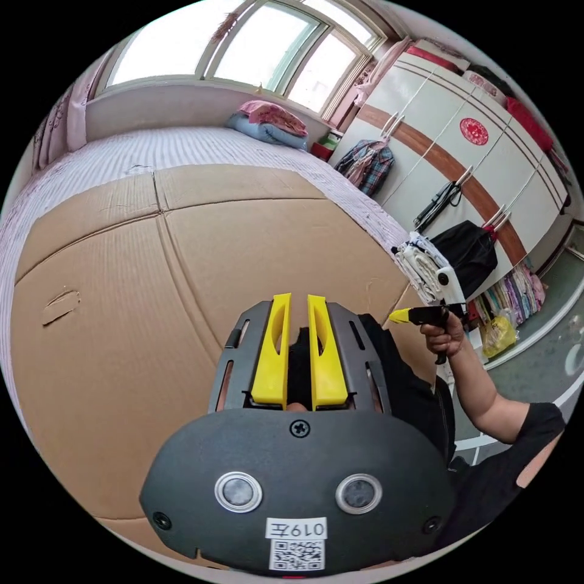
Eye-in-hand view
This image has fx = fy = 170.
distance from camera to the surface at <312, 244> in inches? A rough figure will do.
21

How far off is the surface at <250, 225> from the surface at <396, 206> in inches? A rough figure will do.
92

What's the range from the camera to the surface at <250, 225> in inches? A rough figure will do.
18

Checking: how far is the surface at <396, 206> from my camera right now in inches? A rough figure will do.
75

